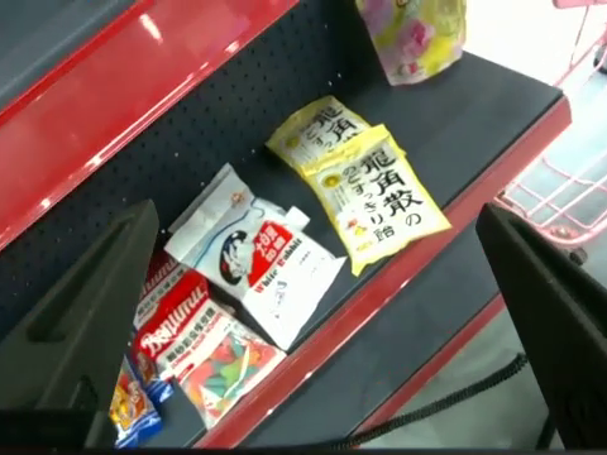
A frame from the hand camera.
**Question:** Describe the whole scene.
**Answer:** Several bags of sweets lie on a dark store shelf with red edges, seen at a tilt between two dark gripper fingers. There are yellow packets with Japanese writing, a white bag with a red label, and a red and clear bag of colorful gummies. A pink wire basket or cart and a pale floor are visible at the right.

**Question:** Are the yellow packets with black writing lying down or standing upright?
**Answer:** Lying down

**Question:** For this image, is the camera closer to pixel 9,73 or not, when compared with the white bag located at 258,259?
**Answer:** yes

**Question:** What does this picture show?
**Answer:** It shows packaged sweets on a black and red store shelf, viewed from a camera with dark gripper fingers at the edges.

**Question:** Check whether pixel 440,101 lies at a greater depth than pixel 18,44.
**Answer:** yes

